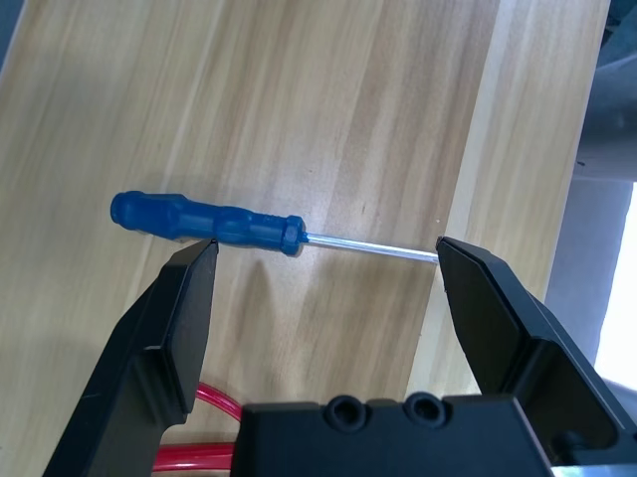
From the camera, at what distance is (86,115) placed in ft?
0.668

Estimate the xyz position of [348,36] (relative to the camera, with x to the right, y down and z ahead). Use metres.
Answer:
(0.016, -0.106, 0.201)

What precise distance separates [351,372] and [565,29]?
20.6cm

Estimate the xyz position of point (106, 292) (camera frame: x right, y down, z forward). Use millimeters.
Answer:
(-108, 27, 200)

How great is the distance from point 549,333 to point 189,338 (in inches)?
3.17

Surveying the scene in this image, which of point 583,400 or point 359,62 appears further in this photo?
point 359,62

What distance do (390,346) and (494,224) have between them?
7.9 cm

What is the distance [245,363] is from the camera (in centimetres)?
19.6

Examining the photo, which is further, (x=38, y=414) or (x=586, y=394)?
(x=38, y=414)

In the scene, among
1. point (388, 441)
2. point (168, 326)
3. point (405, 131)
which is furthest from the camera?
point (405, 131)

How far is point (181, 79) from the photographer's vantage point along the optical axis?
0.671 ft

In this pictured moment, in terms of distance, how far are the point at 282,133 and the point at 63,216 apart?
0.120m

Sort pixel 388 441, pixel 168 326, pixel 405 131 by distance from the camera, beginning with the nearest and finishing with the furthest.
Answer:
1. pixel 388 441
2. pixel 168 326
3. pixel 405 131

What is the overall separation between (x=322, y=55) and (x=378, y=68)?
0.030 meters

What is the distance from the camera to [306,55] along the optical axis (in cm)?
20.2

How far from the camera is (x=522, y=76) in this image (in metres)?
0.197

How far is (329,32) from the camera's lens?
7.96 inches

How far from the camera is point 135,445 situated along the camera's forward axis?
0.241ft

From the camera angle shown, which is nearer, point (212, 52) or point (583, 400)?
point (583, 400)

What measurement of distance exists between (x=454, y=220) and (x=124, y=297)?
0.170 metres

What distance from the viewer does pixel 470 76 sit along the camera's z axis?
198 millimetres

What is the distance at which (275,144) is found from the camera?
7.87 inches

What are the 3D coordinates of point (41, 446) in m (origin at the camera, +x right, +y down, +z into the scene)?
(-0.140, 0.105, 0.198)
